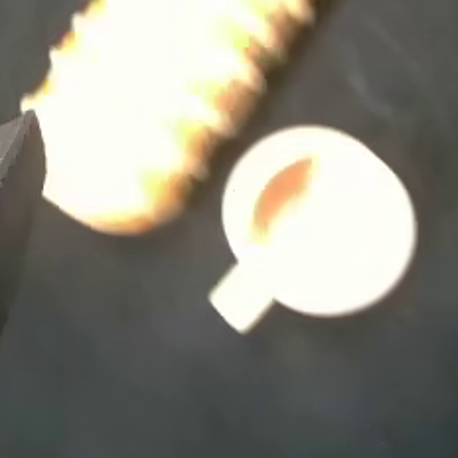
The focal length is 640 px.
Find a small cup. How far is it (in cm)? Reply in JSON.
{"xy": [316, 224], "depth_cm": 22.7}
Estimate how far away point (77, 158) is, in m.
0.23
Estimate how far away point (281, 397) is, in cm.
24.7
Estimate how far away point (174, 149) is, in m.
0.22
